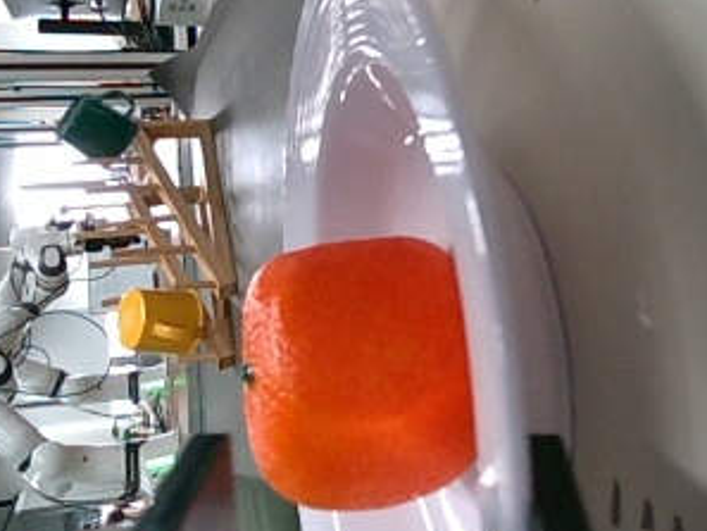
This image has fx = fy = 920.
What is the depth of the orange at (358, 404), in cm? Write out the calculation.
True span ≈ 6.3 cm
Edges: (345, 241), (367, 509)
Apparent span = √((367 - 345)² + (509 - 241)²) = 269 px
Depth = focal length · true span / apparent span = 920 · 6.3 / 269 = 21.5 cm
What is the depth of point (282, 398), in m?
0.209
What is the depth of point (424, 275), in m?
0.222
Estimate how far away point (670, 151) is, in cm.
15.4
